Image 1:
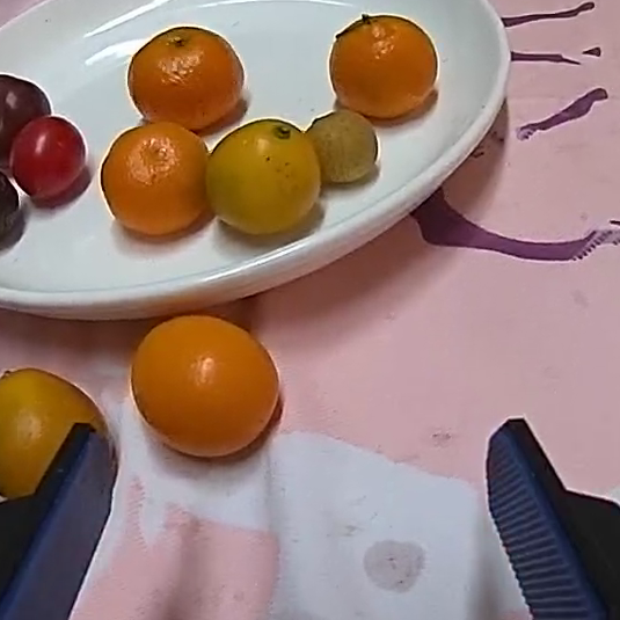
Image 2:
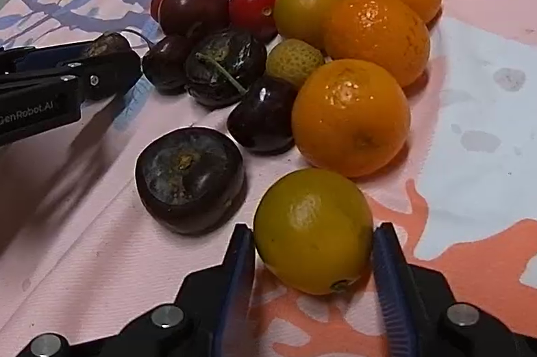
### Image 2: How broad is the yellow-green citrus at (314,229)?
I'd estimate 3.5 centimeters.

